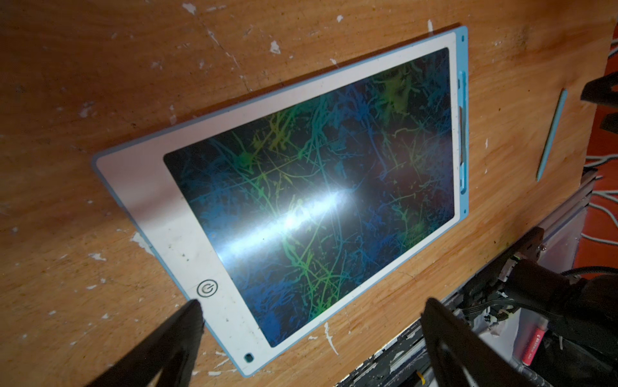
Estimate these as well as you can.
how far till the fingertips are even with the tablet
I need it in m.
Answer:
around 0.075 meters
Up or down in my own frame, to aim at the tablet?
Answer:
up
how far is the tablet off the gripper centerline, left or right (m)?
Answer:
0.021 meters left
